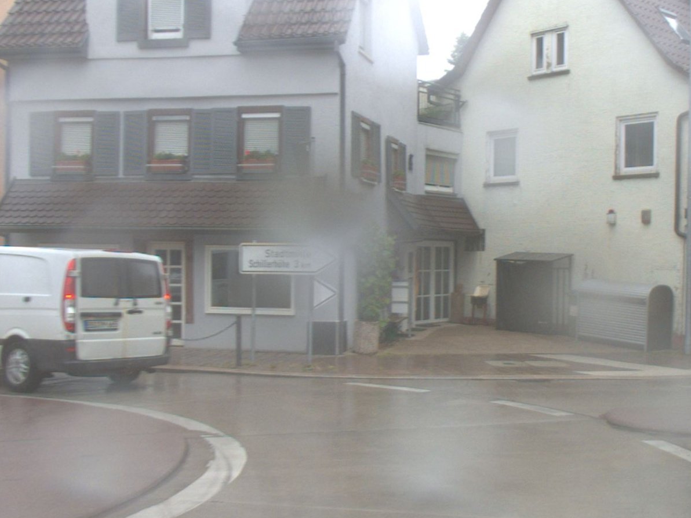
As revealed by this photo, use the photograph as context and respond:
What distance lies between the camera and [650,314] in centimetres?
1936

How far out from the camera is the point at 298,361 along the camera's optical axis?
17.9 m

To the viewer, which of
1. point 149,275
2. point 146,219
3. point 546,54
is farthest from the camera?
point 546,54

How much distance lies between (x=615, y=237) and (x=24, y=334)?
44.9 feet

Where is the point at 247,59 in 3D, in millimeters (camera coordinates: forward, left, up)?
(18114, 1857, 3626)

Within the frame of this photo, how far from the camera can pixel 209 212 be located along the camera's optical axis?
16249mm

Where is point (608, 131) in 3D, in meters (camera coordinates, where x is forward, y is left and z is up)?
(21.51, -6.17, 2.85)

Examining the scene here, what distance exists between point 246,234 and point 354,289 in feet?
7.68

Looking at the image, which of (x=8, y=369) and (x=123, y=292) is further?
(x=123, y=292)

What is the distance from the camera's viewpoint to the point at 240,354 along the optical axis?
16170mm

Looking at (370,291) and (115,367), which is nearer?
(115,367)

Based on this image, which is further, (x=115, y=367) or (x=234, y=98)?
(x=234, y=98)

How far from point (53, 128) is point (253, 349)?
19.6 ft

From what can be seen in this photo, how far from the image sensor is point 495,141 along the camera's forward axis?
24676 millimetres

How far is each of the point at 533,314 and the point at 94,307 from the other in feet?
41.4

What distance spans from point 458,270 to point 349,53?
8.93 meters

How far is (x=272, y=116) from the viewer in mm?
18074

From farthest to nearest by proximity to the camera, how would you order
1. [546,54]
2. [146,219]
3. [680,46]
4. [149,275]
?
1. [546,54]
2. [680,46]
3. [146,219]
4. [149,275]

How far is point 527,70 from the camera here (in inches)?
929

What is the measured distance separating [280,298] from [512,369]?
412cm

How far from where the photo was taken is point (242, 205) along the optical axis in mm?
16286

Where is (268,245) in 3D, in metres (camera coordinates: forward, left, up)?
(16.29, 1.32, 0.22)

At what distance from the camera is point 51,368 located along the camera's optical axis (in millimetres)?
12382
